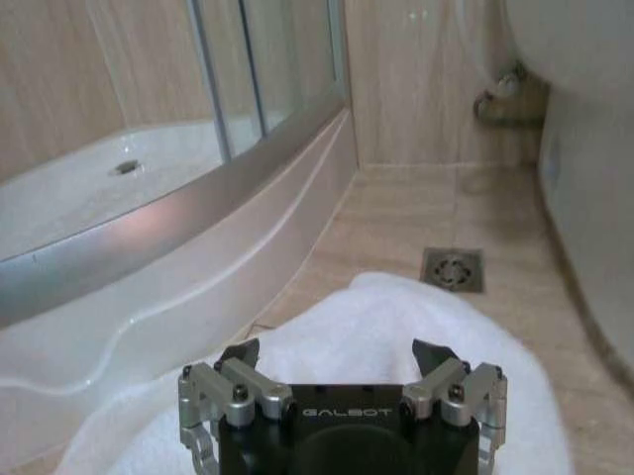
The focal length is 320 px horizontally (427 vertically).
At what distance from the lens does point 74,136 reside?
42.10 inches

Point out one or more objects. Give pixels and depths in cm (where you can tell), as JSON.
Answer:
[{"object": "floor drain", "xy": [453, 268], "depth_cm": 59.4}, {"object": "towel", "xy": [396, 335]}]

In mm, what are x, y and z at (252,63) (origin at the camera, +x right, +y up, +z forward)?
(-115, 217, 530)

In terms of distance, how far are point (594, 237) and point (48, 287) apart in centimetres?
70.0

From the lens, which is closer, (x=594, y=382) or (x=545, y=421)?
(x=545, y=421)

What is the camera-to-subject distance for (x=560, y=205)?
0.544 metres

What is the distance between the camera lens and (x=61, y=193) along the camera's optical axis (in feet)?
3.032

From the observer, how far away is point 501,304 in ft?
1.686

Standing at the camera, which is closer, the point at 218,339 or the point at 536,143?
the point at 218,339

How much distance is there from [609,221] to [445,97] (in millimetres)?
493

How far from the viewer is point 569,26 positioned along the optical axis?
0.407 meters

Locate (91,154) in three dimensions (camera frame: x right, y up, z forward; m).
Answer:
(-0.784, 0.216, 1.088)

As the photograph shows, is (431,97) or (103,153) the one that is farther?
(103,153)

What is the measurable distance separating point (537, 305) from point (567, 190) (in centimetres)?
14.8

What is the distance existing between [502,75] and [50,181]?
1278 mm

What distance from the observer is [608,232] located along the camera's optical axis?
38.6 cm

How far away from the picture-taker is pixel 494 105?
77.2cm

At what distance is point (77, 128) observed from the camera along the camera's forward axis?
1077 mm
